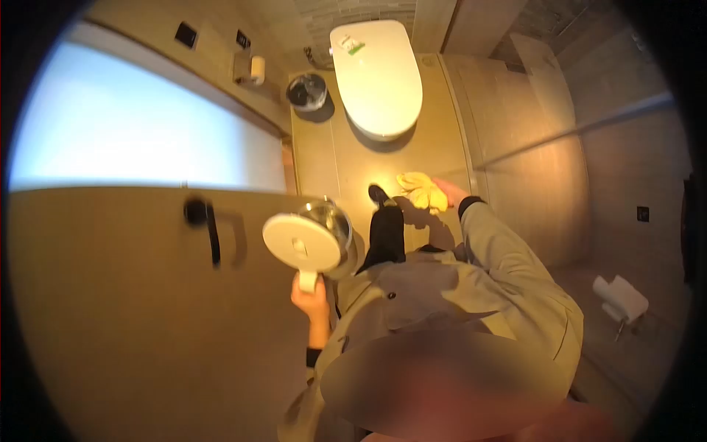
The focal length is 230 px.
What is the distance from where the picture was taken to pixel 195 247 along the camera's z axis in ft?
1.156

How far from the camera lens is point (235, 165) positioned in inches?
30.66

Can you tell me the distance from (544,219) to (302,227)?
1.569m

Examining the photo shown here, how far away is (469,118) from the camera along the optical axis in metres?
1.121

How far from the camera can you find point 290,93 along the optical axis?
1.019 m

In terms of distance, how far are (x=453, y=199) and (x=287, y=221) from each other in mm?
436

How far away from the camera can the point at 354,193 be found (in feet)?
4.269

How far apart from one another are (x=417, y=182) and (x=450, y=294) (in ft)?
1.494

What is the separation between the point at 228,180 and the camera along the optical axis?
0.767m

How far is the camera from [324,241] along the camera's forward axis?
0.331m

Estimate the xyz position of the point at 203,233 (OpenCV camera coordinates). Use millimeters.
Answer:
(-284, 3, 363)

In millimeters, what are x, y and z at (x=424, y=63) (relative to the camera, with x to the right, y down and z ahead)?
(475, -1104, 1122)

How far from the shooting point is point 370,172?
1.283 metres

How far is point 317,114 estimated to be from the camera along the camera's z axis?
120.4 cm

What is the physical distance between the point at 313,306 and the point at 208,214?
26.8 cm

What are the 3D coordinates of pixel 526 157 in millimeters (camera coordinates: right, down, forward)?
(1113, -474, 1071)

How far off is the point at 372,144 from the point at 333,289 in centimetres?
92.2
